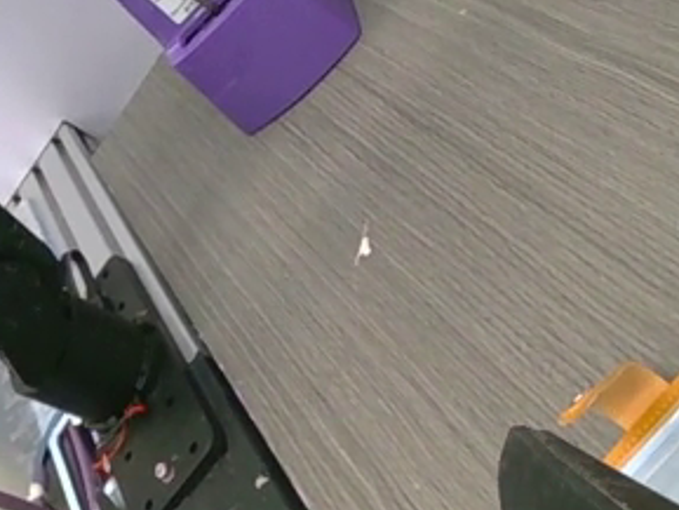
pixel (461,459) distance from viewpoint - 15.7 in
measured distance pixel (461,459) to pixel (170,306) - 9.7 in
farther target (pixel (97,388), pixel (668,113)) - pixel (97,388)
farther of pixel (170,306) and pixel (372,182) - pixel (170,306)
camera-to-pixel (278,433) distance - 18.9 in
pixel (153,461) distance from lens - 20.7 in
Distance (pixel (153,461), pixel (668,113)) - 11.9 in
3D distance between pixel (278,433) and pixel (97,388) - 4.5 in
